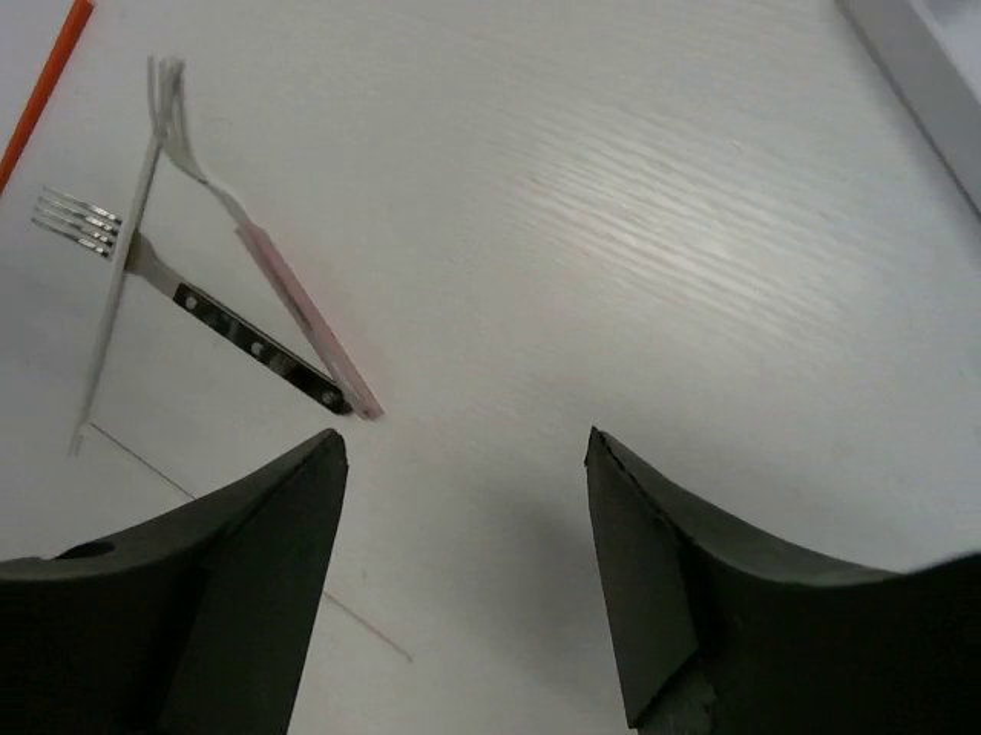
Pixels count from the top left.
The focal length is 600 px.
[request] In the direction the gripper is pointing, how far off is the thin pale chopstick near x=118, y=273? I need it in cm. Reply in plain English.
[reply] The along-axis distance from the fingertips to the thin pale chopstick near x=118, y=273 works out to 17.8 cm.
[request] How far from the camera would you say the pink handle near x=293, y=299 is? I need it in cm. Reply in plain English.
[reply] The photo places the pink handle near x=293, y=299 at a depth of 30.5 cm.
[request] Give the lateral move that would center the gripper on the pink handle near x=293, y=299. I need it in cm. Reply in plain English.
[reply] For the fingers to line up with the pink handle near x=293, y=299, the hand should shift 9.5 cm to the left.
[request] Compute the depth of the black dotted handle near x=253, y=349 in camera coordinates. I need it in cm. Reply in plain English.
[reply] Looking through the camera, the black dotted handle near x=253, y=349 is about 31.1 cm away.
[request] Relative to my gripper, is the black dotted handle near x=253, y=349 on the left or the right? Reply in plain English.
[reply] The black dotted handle near x=253, y=349 is positioned to the gripper's left.
